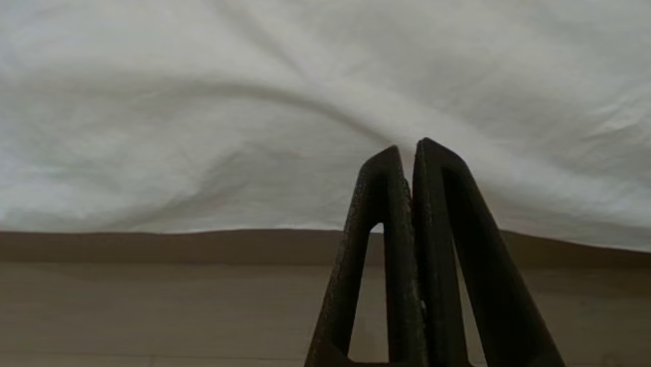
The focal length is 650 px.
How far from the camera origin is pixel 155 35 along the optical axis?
37.1cm

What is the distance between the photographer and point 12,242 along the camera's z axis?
0.916 m

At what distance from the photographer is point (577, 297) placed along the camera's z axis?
0.803m

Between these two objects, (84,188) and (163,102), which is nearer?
(163,102)

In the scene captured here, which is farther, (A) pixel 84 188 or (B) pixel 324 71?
(A) pixel 84 188

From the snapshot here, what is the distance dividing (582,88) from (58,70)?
0.301m

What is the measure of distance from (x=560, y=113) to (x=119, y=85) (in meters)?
0.254

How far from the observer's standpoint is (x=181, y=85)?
374 mm

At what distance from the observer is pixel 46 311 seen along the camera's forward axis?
2.807 ft

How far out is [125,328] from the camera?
0.830 metres

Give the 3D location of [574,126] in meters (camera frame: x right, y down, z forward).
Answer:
(0.144, -0.033, 0.371)

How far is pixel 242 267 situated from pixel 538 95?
0.573 m

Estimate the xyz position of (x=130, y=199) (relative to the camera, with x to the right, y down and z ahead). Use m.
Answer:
(-0.124, 0.010, 0.422)

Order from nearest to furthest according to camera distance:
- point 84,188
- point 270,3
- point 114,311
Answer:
point 270,3 → point 84,188 → point 114,311

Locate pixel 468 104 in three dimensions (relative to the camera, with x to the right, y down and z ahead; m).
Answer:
(0.082, -0.045, 0.370)

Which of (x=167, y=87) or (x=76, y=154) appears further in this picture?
(x=76, y=154)

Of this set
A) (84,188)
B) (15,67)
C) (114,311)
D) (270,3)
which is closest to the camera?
(270,3)

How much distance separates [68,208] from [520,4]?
11.97 inches

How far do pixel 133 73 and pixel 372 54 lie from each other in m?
0.136

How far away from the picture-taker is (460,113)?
0.373m

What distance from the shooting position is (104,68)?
1.241 feet

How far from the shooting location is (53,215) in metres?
0.428

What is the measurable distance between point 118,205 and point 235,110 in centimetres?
10.8
